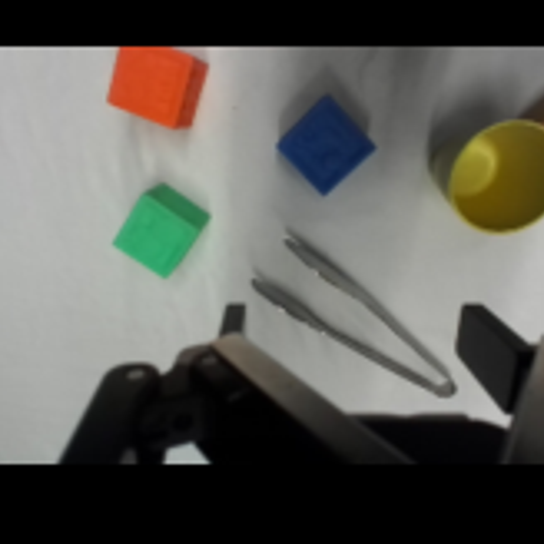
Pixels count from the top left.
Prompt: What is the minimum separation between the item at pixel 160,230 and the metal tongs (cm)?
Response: 6.7

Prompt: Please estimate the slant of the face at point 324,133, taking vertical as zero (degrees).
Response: 86

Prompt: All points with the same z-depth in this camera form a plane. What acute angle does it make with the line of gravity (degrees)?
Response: 70

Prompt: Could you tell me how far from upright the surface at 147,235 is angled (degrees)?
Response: 89

